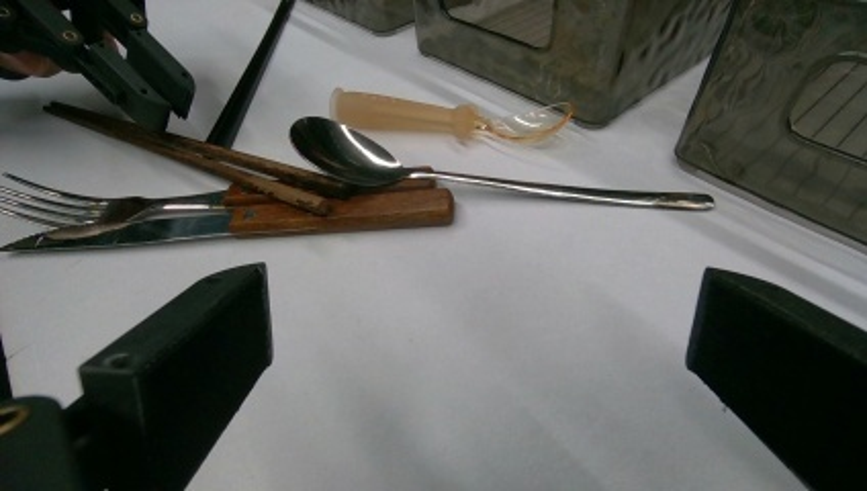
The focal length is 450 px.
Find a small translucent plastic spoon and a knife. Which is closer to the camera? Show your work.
Small translucent plastic spoon: pixel (364, 111), depth: about 23.8 cm
Knife: pixel (407, 209), depth: about 18.8 cm
Compare the depths: 18.8 < 23.8
Closer to the camera: knife
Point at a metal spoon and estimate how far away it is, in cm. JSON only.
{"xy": [332, 146], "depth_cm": 19.1}
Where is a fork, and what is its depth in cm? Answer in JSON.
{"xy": [56, 209], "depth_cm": 21.9}
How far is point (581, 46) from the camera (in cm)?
20.7
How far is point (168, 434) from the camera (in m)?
0.062
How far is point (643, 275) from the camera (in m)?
0.166
